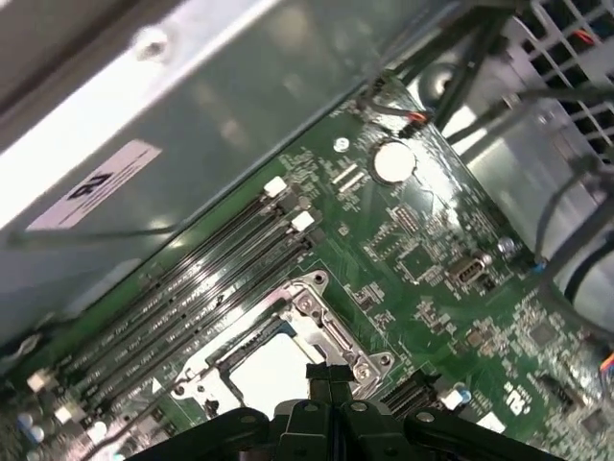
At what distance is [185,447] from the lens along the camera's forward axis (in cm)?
8.9

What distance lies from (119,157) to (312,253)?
13.0cm

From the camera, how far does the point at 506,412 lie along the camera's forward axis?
0.21 meters

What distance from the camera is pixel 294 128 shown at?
184 millimetres

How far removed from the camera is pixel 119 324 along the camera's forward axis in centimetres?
19.8

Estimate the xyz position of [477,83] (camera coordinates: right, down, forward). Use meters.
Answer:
(0.097, -0.087, 0.214)

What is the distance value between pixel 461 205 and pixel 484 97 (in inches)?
2.62

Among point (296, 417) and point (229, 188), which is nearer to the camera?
point (296, 417)

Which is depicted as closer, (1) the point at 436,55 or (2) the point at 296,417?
(2) the point at 296,417

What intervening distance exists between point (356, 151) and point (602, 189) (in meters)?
0.15

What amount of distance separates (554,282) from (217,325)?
0.18 meters

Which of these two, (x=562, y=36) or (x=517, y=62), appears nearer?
(x=562, y=36)

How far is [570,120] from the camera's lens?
0.21 meters

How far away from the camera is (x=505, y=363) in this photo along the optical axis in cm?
20.6

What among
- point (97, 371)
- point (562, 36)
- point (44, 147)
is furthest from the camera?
point (97, 371)

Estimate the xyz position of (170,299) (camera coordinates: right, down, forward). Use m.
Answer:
(-0.071, 0.033, 0.198)

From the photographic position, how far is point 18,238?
80 mm

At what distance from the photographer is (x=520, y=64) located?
0.682ft

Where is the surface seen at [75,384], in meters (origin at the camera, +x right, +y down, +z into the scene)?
(-0.118, 0.076, 0.191)

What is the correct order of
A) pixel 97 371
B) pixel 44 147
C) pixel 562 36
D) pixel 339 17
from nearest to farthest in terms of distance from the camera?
pixel 44 147, pixel 339 17, pixel 562 36, pixel 97 371

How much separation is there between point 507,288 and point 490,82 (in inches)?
4.58

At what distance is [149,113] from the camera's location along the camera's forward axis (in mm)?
50
